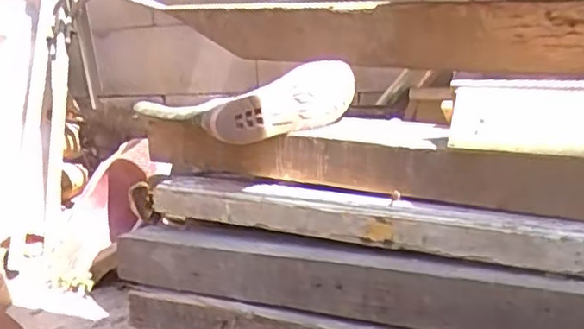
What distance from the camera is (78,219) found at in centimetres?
166.5

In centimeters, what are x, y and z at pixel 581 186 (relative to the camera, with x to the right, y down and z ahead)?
(36.0, 2.7, 79.6)

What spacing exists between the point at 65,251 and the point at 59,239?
0.126 ft

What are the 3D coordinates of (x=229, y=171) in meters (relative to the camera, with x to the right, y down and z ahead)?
(-0.105, 0.012, 1.062)

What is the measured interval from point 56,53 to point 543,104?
1.137 meters

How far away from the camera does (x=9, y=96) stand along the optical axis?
156.7cm

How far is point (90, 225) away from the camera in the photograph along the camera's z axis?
5.424 feet

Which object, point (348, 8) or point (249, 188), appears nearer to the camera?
point (249, 188)

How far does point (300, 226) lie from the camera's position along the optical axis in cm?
95.9

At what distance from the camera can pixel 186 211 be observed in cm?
102.7

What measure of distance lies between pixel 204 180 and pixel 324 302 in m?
0.298

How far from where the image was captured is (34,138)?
153.0 centimetres

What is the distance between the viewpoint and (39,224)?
148.6cm

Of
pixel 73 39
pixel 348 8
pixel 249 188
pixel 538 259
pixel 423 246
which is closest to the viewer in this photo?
pixel 538 259

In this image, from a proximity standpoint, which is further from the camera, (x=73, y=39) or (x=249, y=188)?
(x=73, y=39)

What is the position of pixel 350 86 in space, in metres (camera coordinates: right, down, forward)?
(0.095, -0.126, 1.042)

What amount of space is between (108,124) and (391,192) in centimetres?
113.1

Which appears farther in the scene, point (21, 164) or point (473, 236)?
point (21, 164)

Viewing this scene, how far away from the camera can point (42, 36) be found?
1.482 meters

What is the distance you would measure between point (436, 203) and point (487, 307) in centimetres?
16.8

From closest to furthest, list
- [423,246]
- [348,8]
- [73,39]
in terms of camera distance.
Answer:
[423,246]
[348,8]
[73,39]

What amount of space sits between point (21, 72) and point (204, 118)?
0.810 m

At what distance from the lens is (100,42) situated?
1.683m
